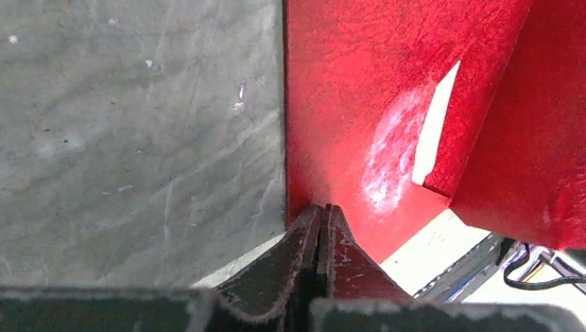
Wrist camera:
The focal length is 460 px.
[request] In the actual world, the spot at (281,184) is how far from the letter at (438,118)? Measure in mm. Leave out the unit.
[reply] 69
[request] Between the envelope at (371,28) and the spot at (11,207), which is at greater depth?
[reply] envelope at (371,28)
[request] Check: the letter at (438,118) nearer than 300 millimeters to camera?
[reply] yes
[request] Please compare the spot at (364,205) and the spot at (341,120) and say which is nearer to the camera.
[reply] spot at (341,120)
[request] How far into the scene is the spot at (281,184), counting from the camera? Measure in mm. Leave out the unit.
[reply] 133
[request] What's the distance to the spot at (67,300) from the camera position? Measure in mm. Leave out the unit.
[reply] 36
